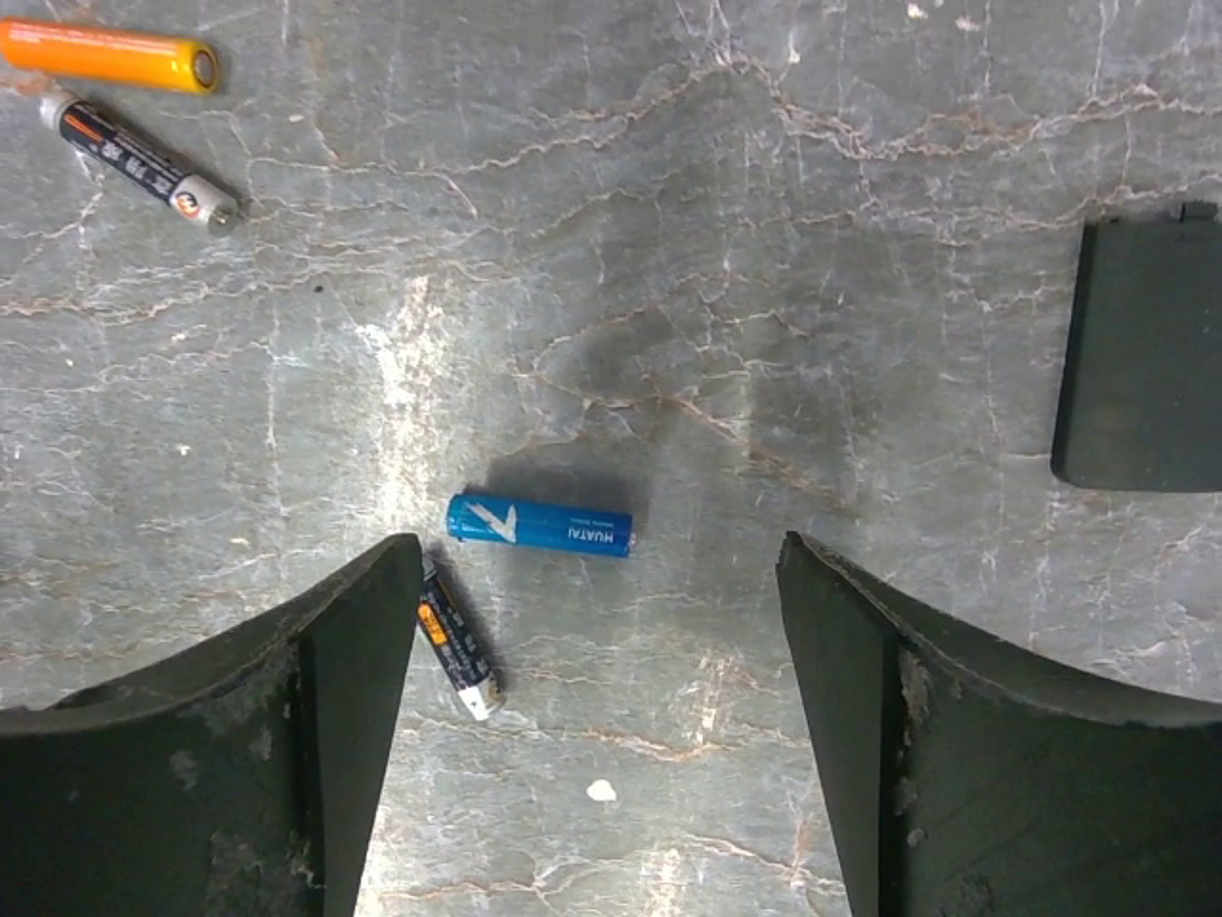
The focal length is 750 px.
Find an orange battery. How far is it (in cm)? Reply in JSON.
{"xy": [159, 62], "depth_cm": 15.4}
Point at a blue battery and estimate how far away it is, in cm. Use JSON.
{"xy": [478, 516], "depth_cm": 17.2}
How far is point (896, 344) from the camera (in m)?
0.164
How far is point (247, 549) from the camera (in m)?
0.187
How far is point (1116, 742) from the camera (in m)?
0.053
